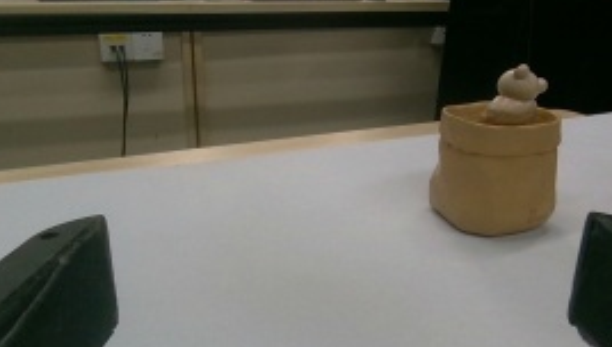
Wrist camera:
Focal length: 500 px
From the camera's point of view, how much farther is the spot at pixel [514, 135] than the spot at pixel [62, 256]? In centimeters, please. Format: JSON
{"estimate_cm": 23.9}
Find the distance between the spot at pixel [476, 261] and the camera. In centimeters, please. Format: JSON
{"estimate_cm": 30.8}
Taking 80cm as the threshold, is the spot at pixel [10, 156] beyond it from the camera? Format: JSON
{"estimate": true}
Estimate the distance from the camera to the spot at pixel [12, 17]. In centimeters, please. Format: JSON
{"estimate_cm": 126.3}
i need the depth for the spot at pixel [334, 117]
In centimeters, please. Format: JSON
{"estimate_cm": 176.6}
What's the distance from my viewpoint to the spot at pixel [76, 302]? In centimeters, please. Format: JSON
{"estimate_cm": 7.6}
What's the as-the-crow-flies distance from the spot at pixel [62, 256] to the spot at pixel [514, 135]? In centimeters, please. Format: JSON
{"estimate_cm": 29.3}
